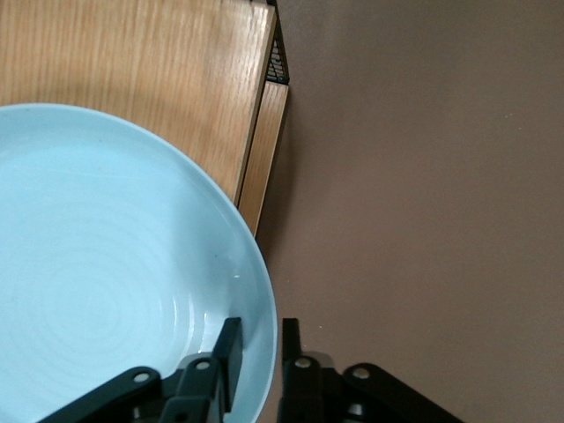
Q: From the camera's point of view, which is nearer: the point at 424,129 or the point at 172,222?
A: The point at 172,222
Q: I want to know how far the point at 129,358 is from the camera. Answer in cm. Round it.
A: 17 centimeters
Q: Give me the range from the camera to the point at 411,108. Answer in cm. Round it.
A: 29 centimeters
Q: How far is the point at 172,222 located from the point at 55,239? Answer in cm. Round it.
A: 6 centimeters
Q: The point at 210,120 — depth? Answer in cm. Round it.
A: 15 centimeters
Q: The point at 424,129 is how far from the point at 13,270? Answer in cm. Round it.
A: 30 centimeters
